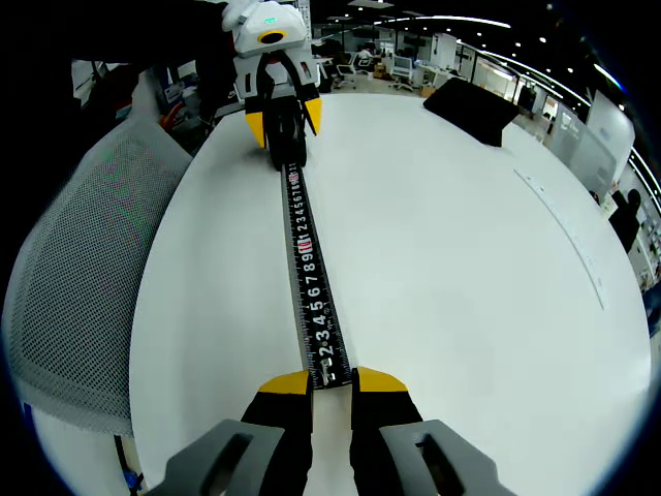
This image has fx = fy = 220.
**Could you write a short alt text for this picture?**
Two robotic grippers face each other across a white table, with a black numbered tape stretched between them.

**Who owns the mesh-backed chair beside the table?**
I can't tell who owns the chair from a photo.

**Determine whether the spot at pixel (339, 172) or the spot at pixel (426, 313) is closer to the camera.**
spot at pixel (426, 313)

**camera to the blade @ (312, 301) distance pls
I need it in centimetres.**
14.4

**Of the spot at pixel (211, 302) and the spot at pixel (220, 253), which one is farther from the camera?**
spot at pixel (220, 253)

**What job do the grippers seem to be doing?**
Pulling out a measuring tape

